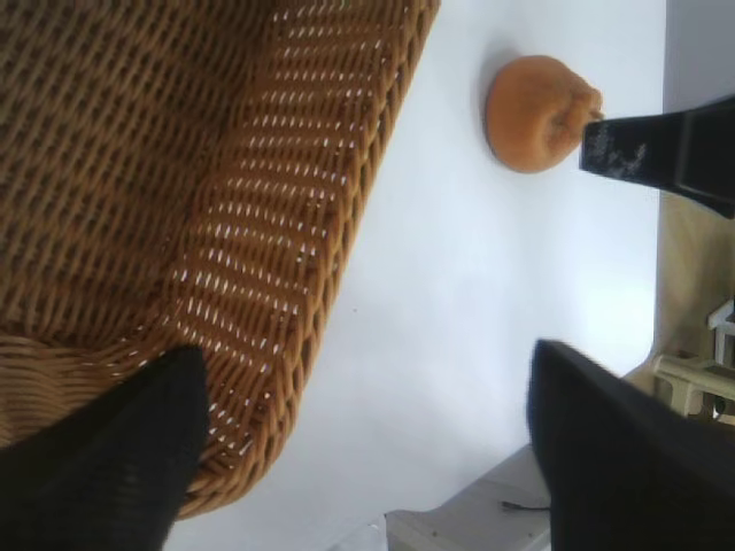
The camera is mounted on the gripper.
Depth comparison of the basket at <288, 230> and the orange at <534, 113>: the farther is the orange.
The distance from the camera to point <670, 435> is 8 cm.
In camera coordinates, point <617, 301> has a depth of 64 cm.
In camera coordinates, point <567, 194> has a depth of 52 cm.
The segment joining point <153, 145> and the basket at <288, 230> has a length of 7 cm.
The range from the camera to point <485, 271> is 46 cm.
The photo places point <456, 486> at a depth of 48 cm.
